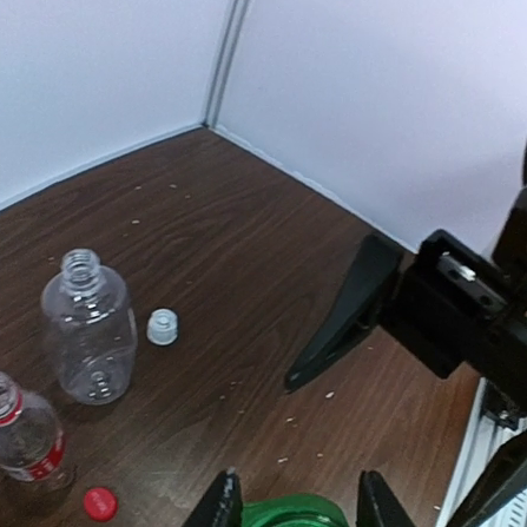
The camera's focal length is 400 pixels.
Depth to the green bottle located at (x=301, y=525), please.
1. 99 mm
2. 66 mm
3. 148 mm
1
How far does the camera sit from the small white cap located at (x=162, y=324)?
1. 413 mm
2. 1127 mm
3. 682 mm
1
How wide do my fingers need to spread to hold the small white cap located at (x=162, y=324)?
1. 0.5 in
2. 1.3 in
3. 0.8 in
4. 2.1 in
2
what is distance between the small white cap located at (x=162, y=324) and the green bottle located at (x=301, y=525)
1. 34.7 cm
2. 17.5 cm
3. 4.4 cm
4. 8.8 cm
1
